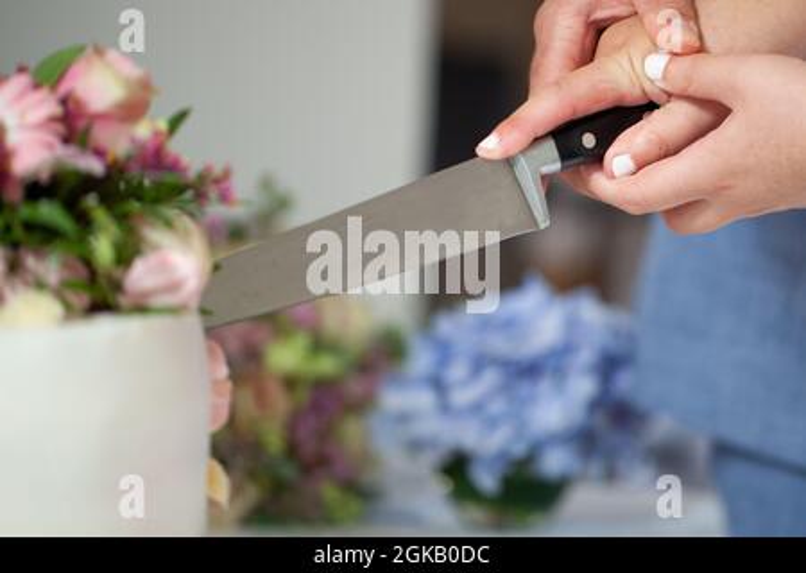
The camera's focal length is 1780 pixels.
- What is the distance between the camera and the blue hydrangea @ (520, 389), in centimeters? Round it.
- About 153 centimeters.
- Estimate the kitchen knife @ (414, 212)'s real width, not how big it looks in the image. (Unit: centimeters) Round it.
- Something like 4 centimeters.
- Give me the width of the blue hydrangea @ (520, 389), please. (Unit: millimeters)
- Best guess: 213 millimeters.
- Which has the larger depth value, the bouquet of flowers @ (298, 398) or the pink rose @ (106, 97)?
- The bouquet of flowers is the farther one.
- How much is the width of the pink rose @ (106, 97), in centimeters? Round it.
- Just about 5 centimeters.
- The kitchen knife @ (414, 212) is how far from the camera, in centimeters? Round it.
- The kitchen knife @ (414, 212) sits about 99 centimeters away.
